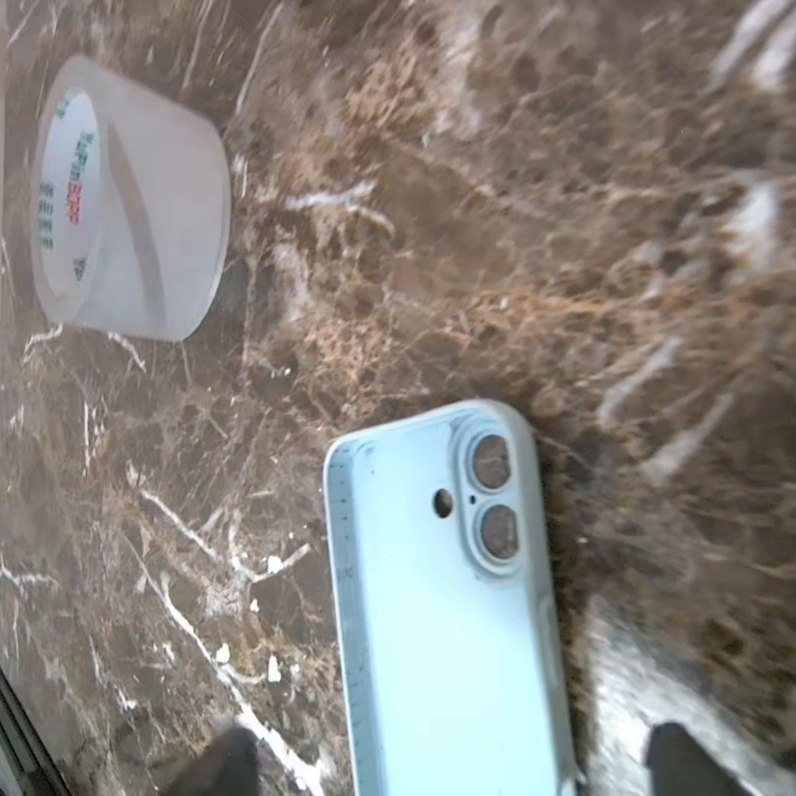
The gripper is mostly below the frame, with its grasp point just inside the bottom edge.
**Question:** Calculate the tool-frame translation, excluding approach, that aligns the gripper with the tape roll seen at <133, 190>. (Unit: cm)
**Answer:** Move 12.0 centimeters to the left and 8.6 centimeters up.

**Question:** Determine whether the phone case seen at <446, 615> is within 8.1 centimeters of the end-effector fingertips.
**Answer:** yep

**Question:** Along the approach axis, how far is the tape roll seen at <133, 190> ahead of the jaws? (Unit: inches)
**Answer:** That'd be 5.8 inches.

